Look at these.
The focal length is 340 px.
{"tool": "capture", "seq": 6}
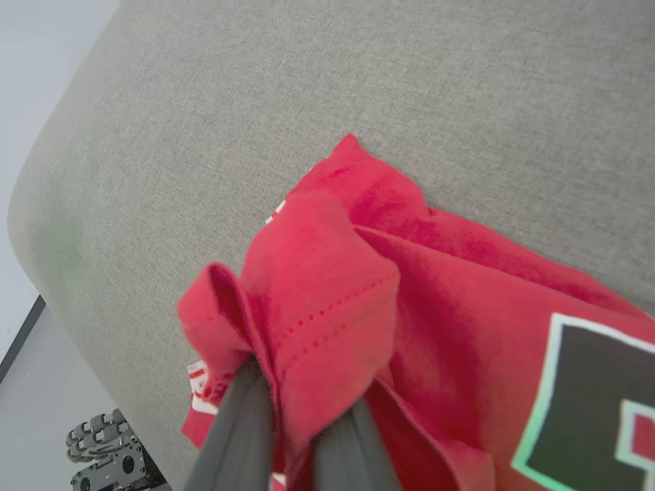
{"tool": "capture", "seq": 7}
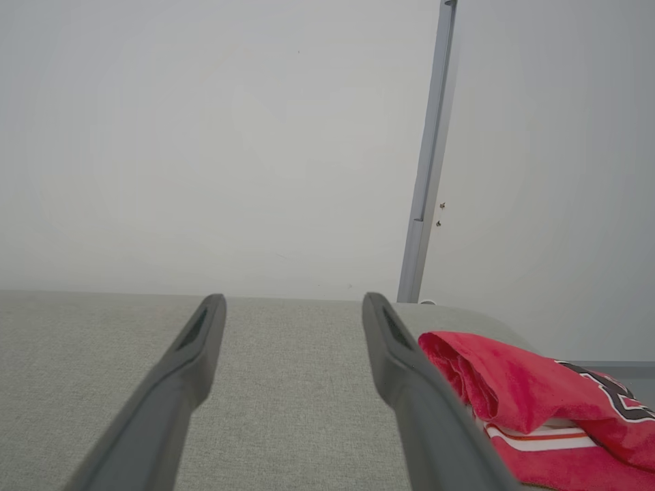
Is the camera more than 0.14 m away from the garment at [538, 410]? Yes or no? yes
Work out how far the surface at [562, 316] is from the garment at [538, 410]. 0.684 m
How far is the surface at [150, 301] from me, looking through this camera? 0.459 m
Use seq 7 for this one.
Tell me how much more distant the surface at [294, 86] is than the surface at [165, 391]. 0.506 m
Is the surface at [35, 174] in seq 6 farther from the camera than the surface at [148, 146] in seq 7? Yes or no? no
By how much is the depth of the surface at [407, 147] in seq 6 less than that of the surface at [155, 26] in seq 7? 0.320 m
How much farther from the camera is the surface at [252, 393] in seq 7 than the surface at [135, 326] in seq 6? 0.078 m
